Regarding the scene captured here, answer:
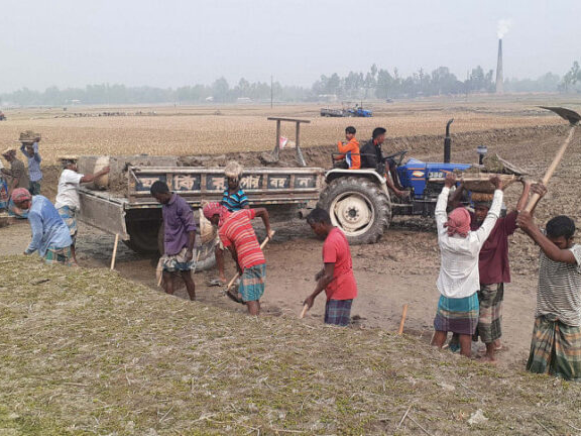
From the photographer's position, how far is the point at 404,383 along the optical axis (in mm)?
3483

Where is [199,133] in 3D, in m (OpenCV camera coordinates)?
(-5.89, -5.44, 38.22)

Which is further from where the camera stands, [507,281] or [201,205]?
[201,205]

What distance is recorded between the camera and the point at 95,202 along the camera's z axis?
852cm

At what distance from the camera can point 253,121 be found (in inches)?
2233

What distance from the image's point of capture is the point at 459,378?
11.7ft

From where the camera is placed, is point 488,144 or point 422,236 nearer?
point 422,236

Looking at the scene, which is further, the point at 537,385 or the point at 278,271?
the point at 278,271

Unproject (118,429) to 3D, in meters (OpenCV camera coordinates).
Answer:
(-0.86, 1.06, 2.98)

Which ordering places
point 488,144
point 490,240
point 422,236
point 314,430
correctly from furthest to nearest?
1. point 488,144
2. point 422,236
3. point 490,240
4. point 314,430

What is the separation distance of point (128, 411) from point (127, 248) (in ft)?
24.5

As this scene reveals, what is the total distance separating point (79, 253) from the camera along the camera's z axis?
9.80 m

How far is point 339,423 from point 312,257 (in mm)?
6455

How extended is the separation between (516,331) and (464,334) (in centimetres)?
189

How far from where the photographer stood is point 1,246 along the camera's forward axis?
10364 mm

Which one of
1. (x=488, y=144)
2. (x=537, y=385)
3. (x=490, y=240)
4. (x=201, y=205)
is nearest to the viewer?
(x=537, y=385)

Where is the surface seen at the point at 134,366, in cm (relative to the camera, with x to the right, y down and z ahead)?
(-98, 94, 373)

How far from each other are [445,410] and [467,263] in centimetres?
171

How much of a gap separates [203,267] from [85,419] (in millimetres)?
5671

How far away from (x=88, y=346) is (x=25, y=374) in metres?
0.50

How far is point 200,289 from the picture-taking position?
8051 millimetres

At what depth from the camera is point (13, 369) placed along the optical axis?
374 cm

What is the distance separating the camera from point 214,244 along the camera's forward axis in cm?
894
